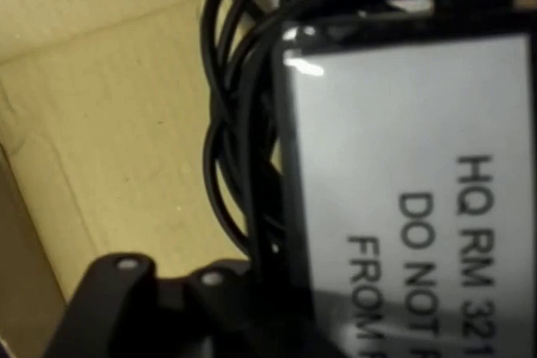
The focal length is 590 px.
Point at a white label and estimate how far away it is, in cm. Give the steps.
Location: (413, 120)
Opposite edges: (304, 222), (534, 202)
Size in the image = sqrt((534 - 304)^2 + (222 - 202)^2) = 231 px
Real size: about 4.2 cm
Distance = focal length * real size / size in the image = 590 * 4.2 / 231 = 10.7 cm
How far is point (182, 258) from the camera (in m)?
0.276
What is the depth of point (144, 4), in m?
0.254
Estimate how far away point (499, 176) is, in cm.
10.6
